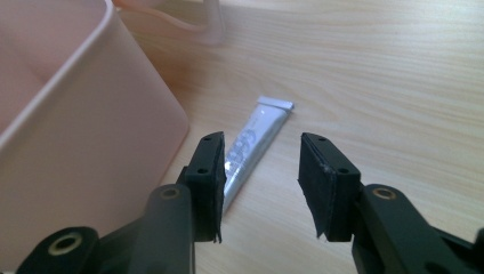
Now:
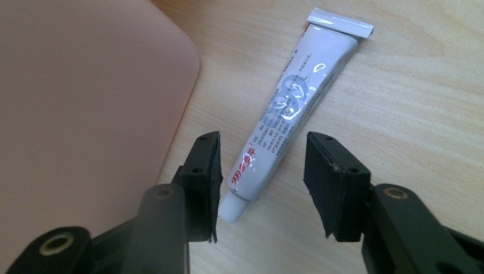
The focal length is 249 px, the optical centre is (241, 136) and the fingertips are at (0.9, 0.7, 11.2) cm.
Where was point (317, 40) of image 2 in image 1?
[262, 110]
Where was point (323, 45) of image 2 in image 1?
[265, 113]
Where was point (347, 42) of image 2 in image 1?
[279, 112]
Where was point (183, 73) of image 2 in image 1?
[176, 128]
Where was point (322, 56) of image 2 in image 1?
[264, 119]
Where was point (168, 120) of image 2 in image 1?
[161, 159]
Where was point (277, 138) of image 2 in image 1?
[237, 168]
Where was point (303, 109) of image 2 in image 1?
[253, 149]
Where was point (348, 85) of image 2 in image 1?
[284, 138]
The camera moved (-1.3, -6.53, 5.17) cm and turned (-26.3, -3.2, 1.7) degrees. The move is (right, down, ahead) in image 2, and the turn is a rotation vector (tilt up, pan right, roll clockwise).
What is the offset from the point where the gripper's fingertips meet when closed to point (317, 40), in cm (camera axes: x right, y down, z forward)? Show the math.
Same point in image 1: (262, 110)
Lens distortion: small
With the camera's turn undone = (262, 110) rotated by (26.3, 3.2, -1.7) degrees = (278, -23)
Parallax in y = -23 - 40 = -63 px
Pixels from centre = -23 - 136 = -159 px
Depth = (focal length * move down - pixels from centre * move ahead) / parallax = (249 * (-6.53) - (-159) * 5.17) / (-63) = (-1625.97 - (-822.03)) / (-63) = -803.94 / (-63) = 12.8 cm
Right of the camera = (x - centre x) * depth / focal length = (317 - 241) * 12.8 / 249 = 3.9 cm
Down from the camera = (y - centre y) * depth / focal length = (40 - 136) * 12.8 / 249 = -4.9 cm
From the fingertips = (right, down, depth) - fingertips = (3.9, -4.9, 12.8) - (0.9, 0.7, 11.2) = (3.0, -5.6, 1.6) cm
If I closed now, would that point be between the fingertips? no
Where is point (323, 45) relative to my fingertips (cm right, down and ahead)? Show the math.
Same point in image 1: (265, 113)
Lens distortion: small
With the camera's turn undone = (265, 113) rotated by (26.3, 3.2, -1.7) degrees = (282, -19)
Parallax in y = -19 - 45 = -64 px
Pixels from centre = -19 - 136 = -155 px
Depth = (focal length * move down - pixels from centre * move ahead) / parallax = (249 * (-6.53) - (-155) * 5.17) / (-64) = (-1625.97 - (-801.35)) / (-64) = -824.62 / (-64) = 12.9 cm
Right of the camera = (x - centre x) * depth / focal length = (323 - 241) * 12.9 / 249 = 4.2 cm
Down from the camera = (y - centre y) * depth / focal length = (45 - 136) * 12.9 / 249 = -4.7 cm
From the fingertips = (right, down, depth) - fingertips = (4.2, -4.7, 12.9) - (0.9, 0.7, 11.2) = (3.3, -5.4, 1.7) cm
If I closed now, would that point be between the fingertips? no
